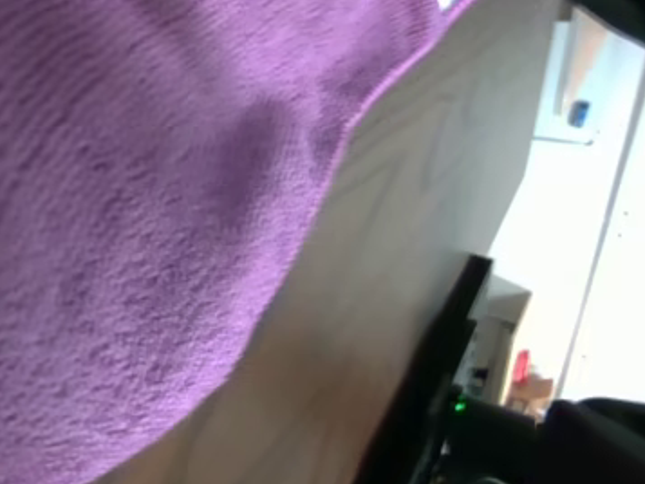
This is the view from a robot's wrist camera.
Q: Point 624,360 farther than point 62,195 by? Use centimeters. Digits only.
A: 416.1
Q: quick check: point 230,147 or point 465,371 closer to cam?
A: point 230,147
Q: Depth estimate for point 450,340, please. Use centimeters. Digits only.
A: 48.7
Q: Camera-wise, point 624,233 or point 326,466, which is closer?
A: point 326,466
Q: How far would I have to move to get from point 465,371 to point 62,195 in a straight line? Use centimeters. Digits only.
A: 42.0
